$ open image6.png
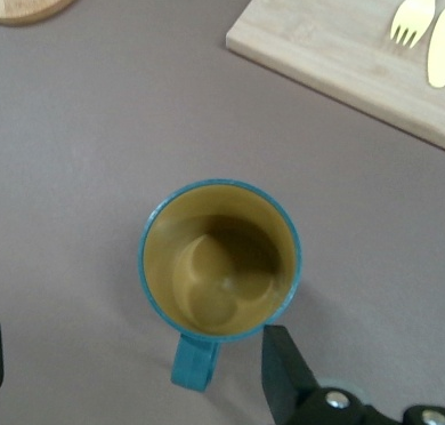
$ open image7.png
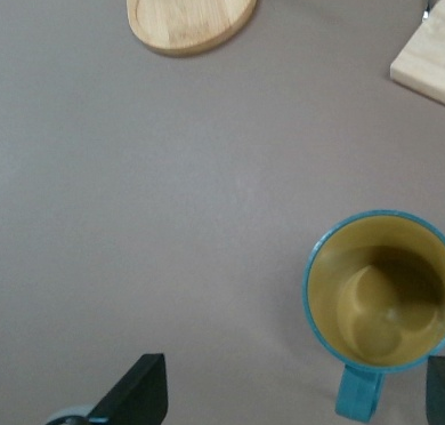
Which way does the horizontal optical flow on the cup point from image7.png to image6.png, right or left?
left
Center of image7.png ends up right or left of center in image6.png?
left
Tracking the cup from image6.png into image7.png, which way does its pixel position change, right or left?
right
